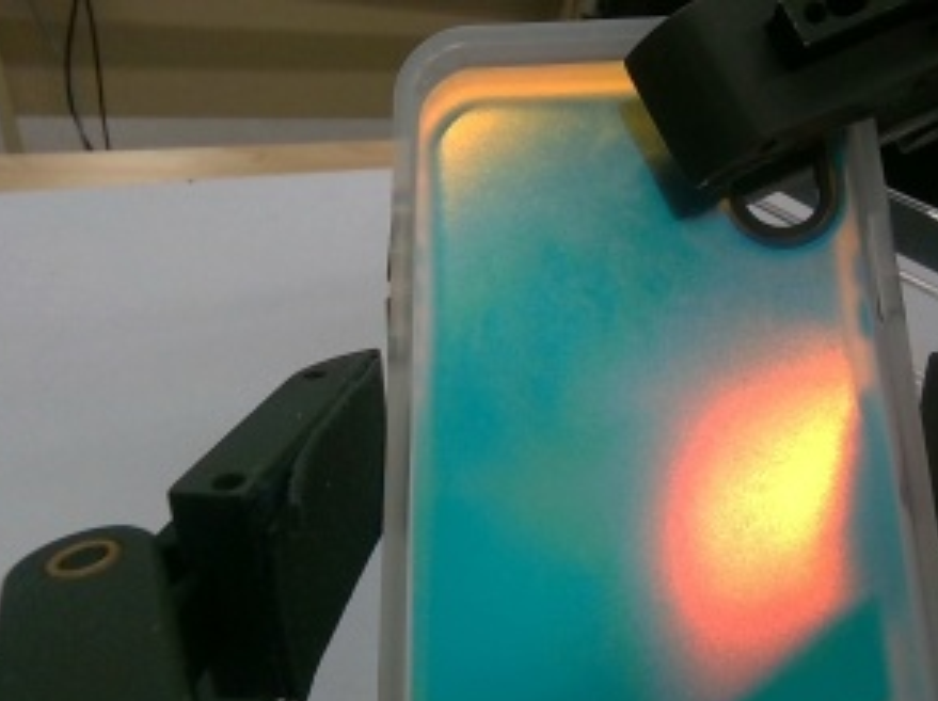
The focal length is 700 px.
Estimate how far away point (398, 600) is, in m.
0.08
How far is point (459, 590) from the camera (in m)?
0.08
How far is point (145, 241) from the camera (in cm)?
30.1
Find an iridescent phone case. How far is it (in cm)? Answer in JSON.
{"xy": [667, 606], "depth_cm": 8.1}
